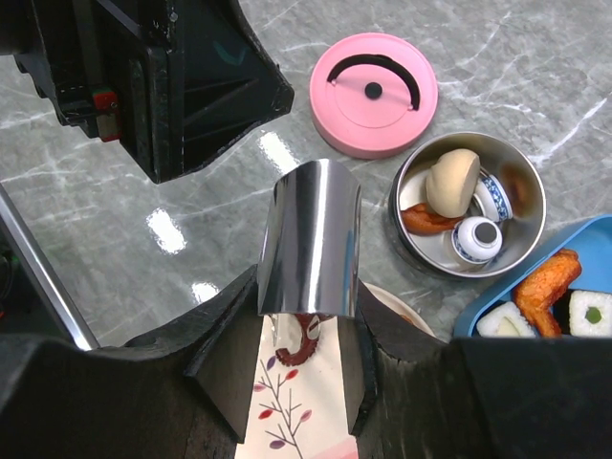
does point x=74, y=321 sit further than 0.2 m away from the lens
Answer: yes
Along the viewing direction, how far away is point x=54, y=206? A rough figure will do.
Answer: approximately 0.36 m
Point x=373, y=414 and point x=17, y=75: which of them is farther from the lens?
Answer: point x=17, y=75
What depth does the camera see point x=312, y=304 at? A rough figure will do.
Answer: approximately 0.10 m
